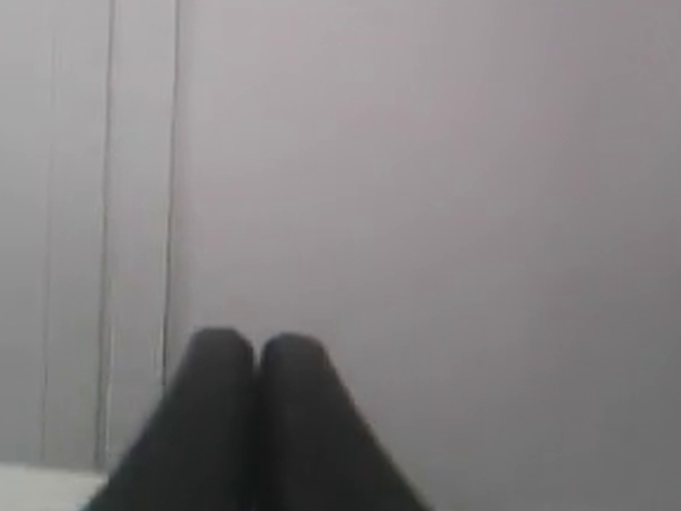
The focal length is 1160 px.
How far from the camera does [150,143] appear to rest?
1.121 m

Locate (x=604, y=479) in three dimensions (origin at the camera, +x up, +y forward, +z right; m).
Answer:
(-0.213, 1.194, 0.253)

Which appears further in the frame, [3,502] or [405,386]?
[405,386]

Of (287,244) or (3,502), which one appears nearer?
(3,502)

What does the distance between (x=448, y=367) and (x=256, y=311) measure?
0.639 feet

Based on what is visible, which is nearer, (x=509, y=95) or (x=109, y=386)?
(x=509, y=95)

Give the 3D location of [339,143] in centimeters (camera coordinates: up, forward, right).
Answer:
(10.7, 111.0, -0.1)

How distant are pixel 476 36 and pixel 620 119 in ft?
0.502

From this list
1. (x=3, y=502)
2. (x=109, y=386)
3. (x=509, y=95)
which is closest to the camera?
(x=3, y=502)

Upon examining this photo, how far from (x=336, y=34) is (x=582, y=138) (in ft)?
0.814

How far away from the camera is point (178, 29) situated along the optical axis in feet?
3.551

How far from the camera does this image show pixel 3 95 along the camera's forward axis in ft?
3.639

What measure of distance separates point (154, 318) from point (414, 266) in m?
0.270

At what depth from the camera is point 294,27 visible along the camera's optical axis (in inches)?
42.45

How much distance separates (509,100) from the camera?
109.3 cm

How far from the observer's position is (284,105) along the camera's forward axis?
3.612 feet

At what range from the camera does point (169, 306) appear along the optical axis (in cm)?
118.1

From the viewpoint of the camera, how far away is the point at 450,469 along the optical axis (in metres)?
1.202

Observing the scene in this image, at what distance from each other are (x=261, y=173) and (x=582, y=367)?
14.15 inches

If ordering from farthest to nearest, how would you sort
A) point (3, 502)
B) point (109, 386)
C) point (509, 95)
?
point (109, 386)
point (509, 95)
point (3, 502)

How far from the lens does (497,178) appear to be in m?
1.114

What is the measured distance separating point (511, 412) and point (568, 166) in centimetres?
24.9

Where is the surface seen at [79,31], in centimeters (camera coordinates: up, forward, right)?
(21.2, 108.6, -25.0)
